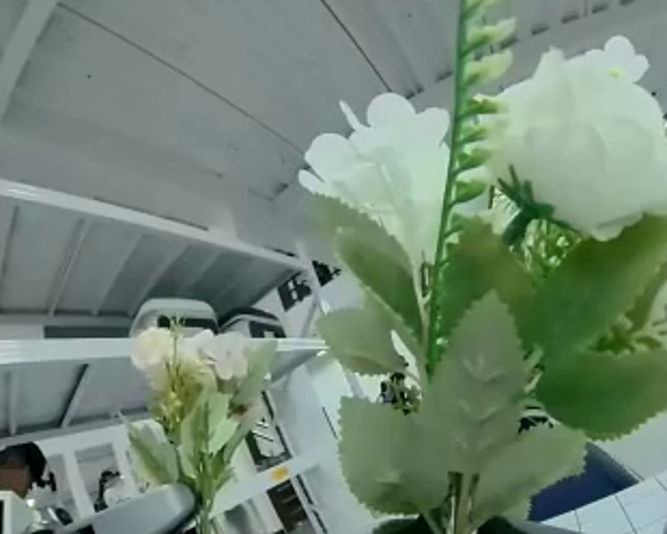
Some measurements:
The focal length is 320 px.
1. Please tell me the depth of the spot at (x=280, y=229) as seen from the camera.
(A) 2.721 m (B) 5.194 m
A
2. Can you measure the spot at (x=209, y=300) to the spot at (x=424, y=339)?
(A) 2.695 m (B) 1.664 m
B
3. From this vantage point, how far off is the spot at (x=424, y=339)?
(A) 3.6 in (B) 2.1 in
A
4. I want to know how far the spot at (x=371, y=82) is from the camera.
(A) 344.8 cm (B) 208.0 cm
B
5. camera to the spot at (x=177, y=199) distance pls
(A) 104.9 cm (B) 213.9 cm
B
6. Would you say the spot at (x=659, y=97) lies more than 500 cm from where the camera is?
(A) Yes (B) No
B
